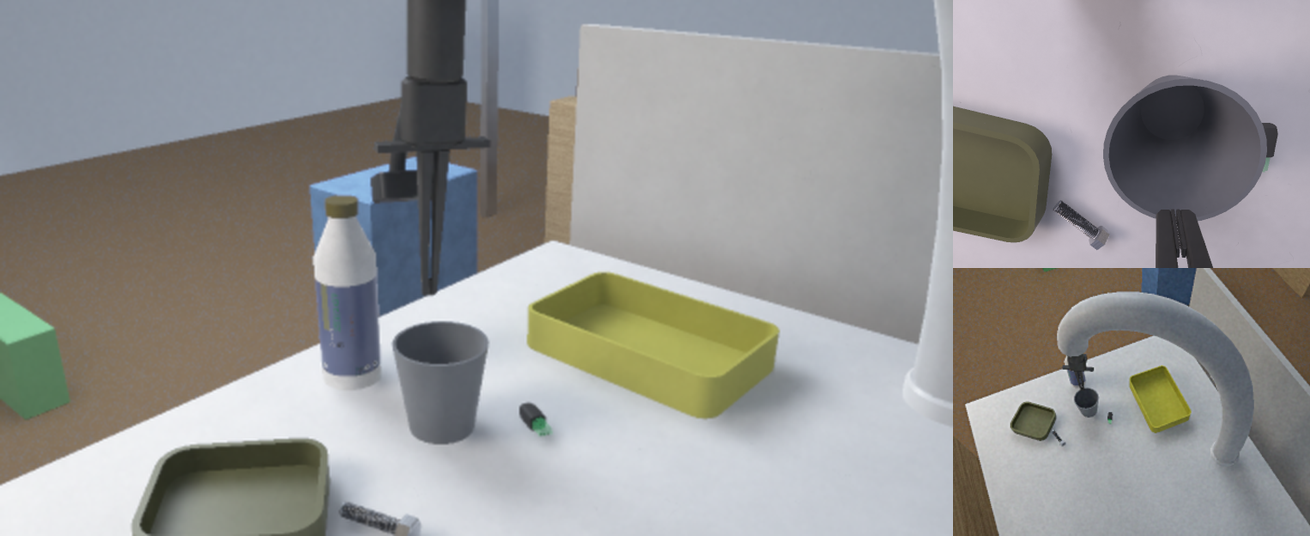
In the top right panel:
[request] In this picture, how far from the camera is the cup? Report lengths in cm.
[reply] ~19.0 cm
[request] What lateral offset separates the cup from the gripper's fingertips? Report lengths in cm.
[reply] Right: 2.2 cm
